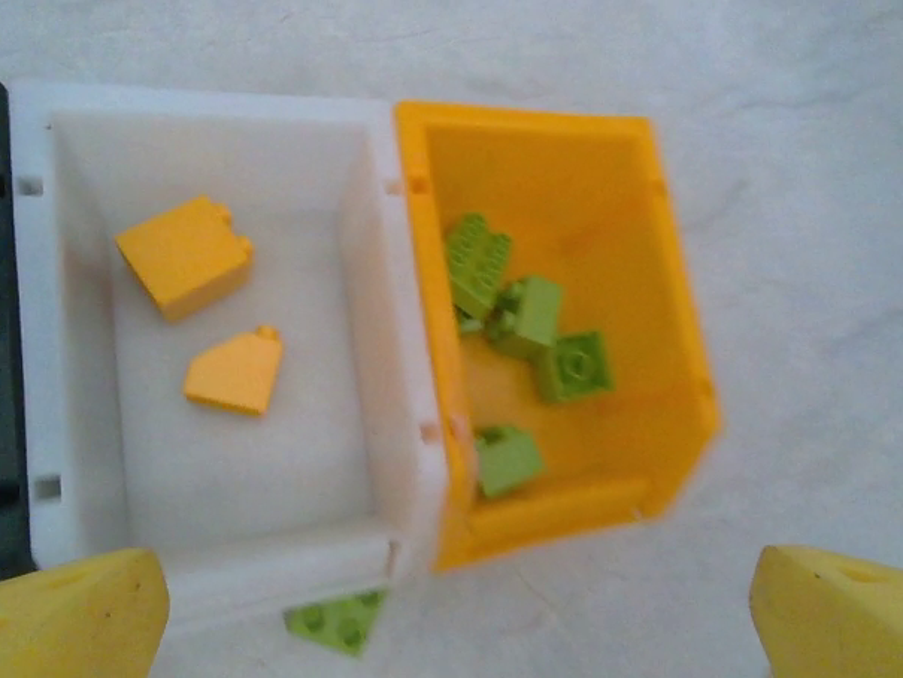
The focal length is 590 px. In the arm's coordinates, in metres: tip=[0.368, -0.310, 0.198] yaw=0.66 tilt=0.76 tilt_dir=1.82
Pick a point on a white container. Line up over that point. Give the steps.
White container: pixel (375, 296)
Spot straight below the gripper: (319, 531)
Error right in the image: about 0.012 m
Error up in the image: about 0.088 m
Image right, in the arm's axes = (cos(yaw), sin(yaw)) = (cos(0.66), sin(0.66)) = (0.790, 0.613)
Image up, in the arm's axes = (-sin(yaw), cos(yaw)) = (-0.613, 0.790)
Move = error right * image right + error up * image up = 0.012 * (0.790, 0.613) + 0.088 * (-0.613, 0.790) = (-0.044, 0.077) m
New position = tip + move = (0.368, -0.310) + (-0.044, 0.077) = (0.324, -0.233) m
Length of the move = sqrt((-0.044)^2 + 0.077^2) = 0.089 m
Lined up to begin with (within 0.02 m)? 0.089 >= 0.02, so no
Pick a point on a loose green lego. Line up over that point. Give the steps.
Loose green lego: pixel (338, 619)
Spot straight below the gripper: (319, 531)
Error right in the image: about 0.010 m
Error up in the image: about -0.034 m
Image right, in the arm's axes = (cos(yaw), sin(yaw)) = (cos(0.66), sin(0.66)) = (0.790, 0.613)
Image up, in the arm's axes = (-sin(yaw), cos(yaw)) = (-0.613, 0.790)
Move = error right * image right + error up * image up = 0.010 * (0.790, 0.613) + (-0.034) * (-0.613, 0.790) = (0.029, -0.021) m
New position = tip + move = (0.368, -0.310) + (0.029, -0.021) = (0.397, -0.331) m
Length of the move = sqrt(0.029^2 + (-0.021)^2) = 0.036 m
Lined up to begin with (within 0.02 m)? 0.036 >= 0.02, so no
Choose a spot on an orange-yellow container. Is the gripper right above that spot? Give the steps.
Orange-yellow container: pixel (581, 163)
Spot straight below the gripper: (319, 531)
Error right in the image: about 0.105 m
Error up in the image: about 0.161 m
Image right, in the arm's axes = (cos(yaw), sin(yaw)) = (cos(0.66), sin(0.66)) = (0.790, 0.613)
Image up, in the arm's axes = (-sin(yaw), cos(yaw)) = (-0.613, 0.790)
Move = error right * image right + error up * image up = 0.105 * (0.790, 0.613) + 0.161 * (-0.613, 0.790) = (-0.016, 0.192) m
New position = tip + move = (0.368, -0.310) + (-0.016, 0.192) = (0.352, -0.118) m
Length of the move = sqrt((-0.016)^2 + 0.192^2) = 0.193 m
Lined up (within 0.02 m)? 0.193 >= 0.02, so no
